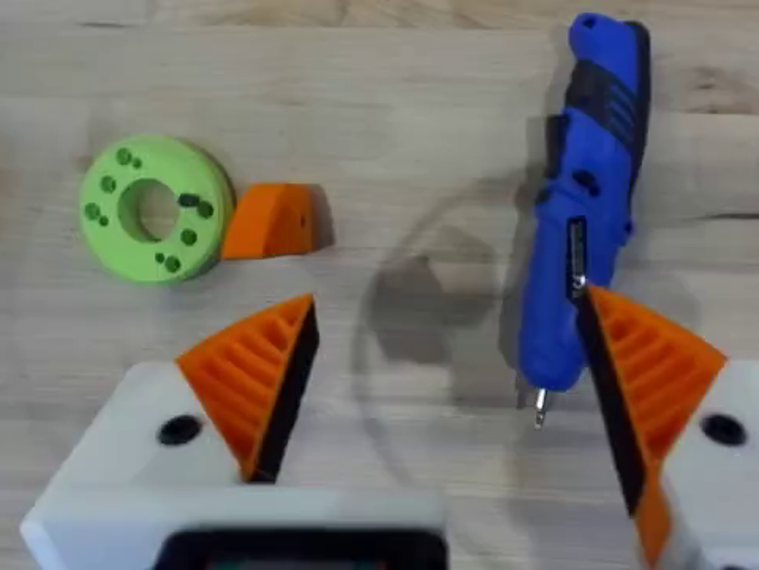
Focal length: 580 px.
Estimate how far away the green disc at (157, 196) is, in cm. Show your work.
Real size ≈ 8.7 cm
Edges: (129, 277), (177, 140)
Size in the image = √((177 − 129)² + (277 − 140)²) = 145 px
Depth = focal length × real size / size in the image = 580 × 8.7 / 145 = 34.8 cm
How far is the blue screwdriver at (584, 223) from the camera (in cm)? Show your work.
Real size ≈ 5.4 cm
Edges: (536, 216), (632, 230)
Size in the image = √((632 − 536)² + (230 − 216)²) = 97 px
Depth = focal length × real size / size in the image = 580 × 5.4 / 97 = 32.3 cm
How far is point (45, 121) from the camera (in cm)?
36.2
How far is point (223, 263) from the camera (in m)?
0.362
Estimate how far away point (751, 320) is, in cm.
34.4
